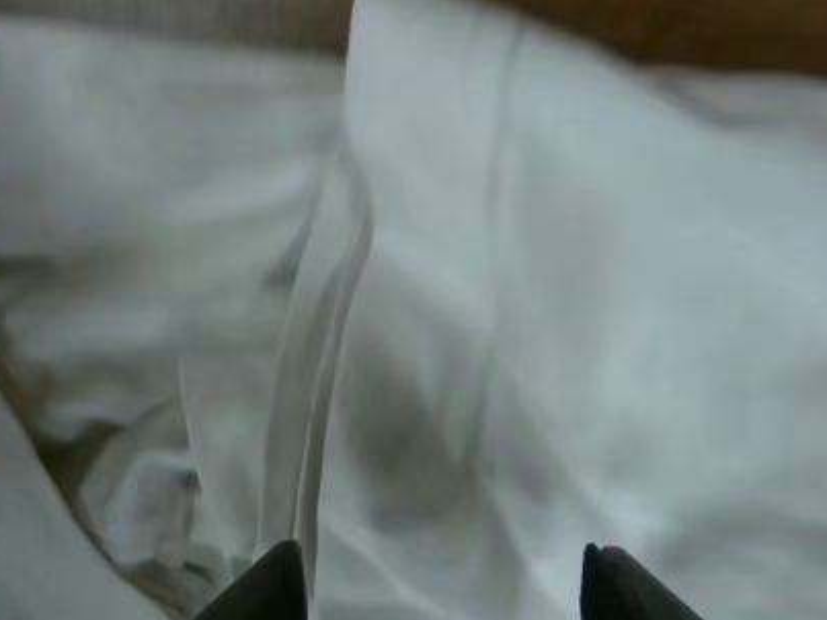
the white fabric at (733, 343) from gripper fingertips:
6.7 cm.
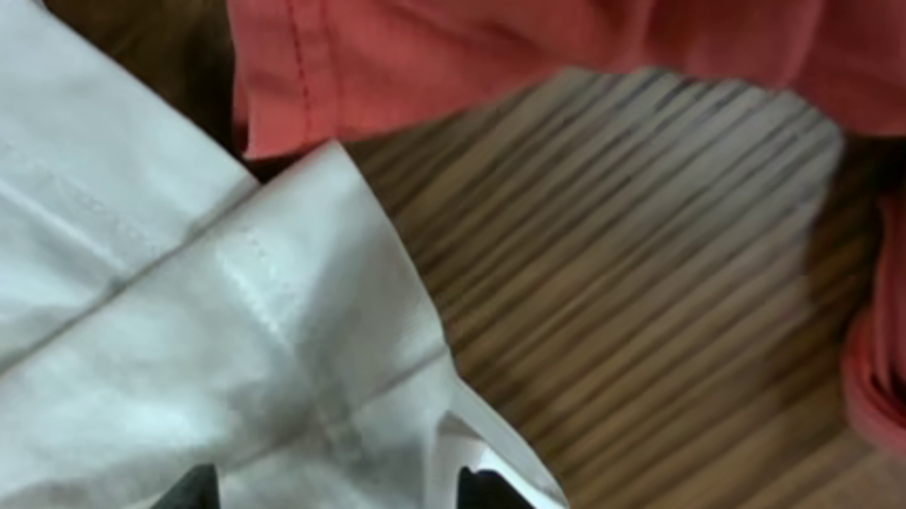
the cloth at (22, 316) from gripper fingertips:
6.4 cm.
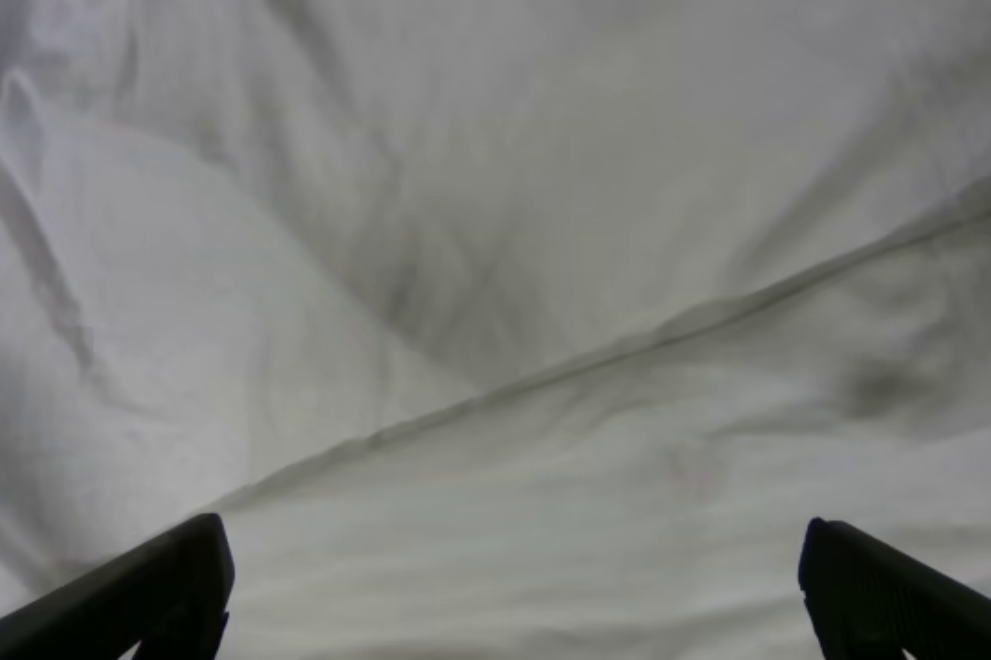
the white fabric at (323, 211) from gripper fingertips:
14.8 cm.
